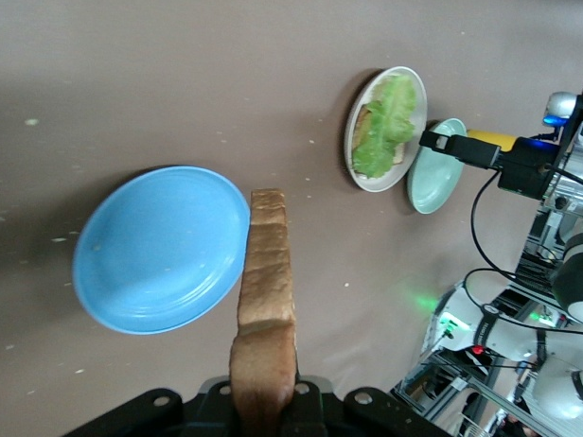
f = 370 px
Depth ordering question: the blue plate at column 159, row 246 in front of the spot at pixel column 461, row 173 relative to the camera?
yes
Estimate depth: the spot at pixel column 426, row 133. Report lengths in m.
Looks like 0.612 m.
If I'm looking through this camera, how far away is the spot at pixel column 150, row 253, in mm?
About 401 mm from the camera.
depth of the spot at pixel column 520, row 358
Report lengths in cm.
101.0 cm.
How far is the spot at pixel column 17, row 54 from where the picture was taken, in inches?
10.9 in or so.
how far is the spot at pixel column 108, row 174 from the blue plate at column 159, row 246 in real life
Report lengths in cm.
roughly 9.7 cm
